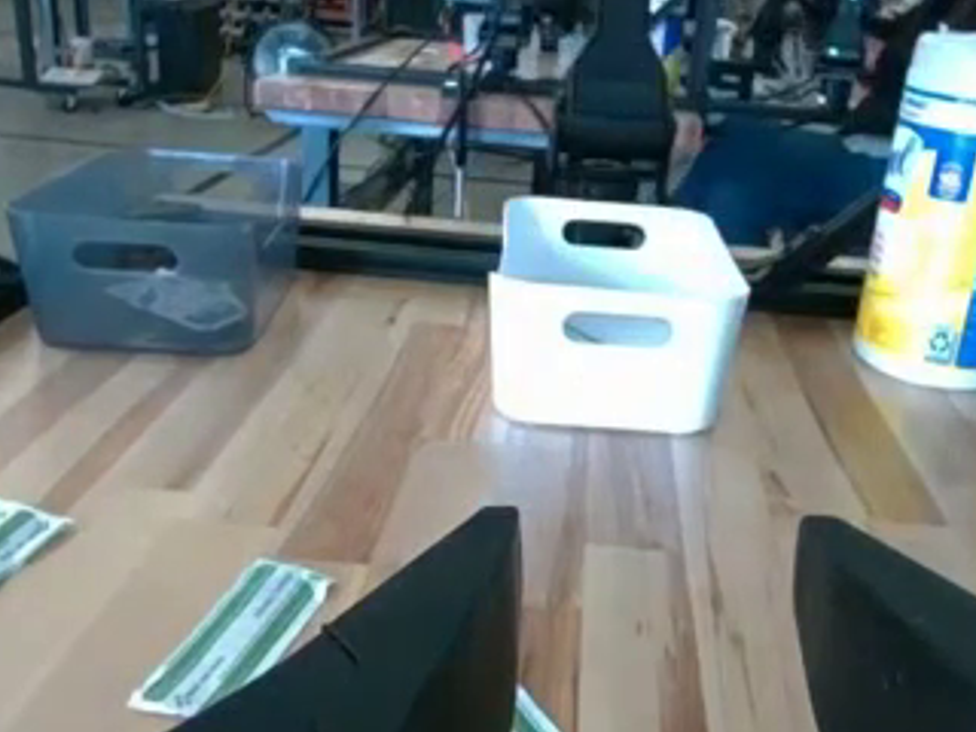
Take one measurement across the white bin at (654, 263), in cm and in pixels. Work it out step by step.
Physical size ≈ 12.9 cm
Edge pixels: (493, 306), (739, 327)
Size in pixels = sqrt((739 - 493)^2 + (327 - 306)^2) = 247 px
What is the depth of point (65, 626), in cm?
35.7
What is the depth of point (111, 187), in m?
0.664
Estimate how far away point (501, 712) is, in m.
0.091
